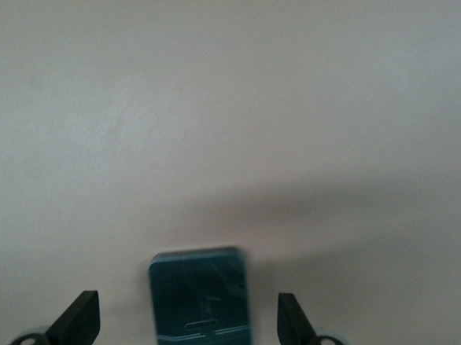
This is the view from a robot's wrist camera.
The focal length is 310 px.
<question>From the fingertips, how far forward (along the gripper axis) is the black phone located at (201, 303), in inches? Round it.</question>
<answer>2</answer>
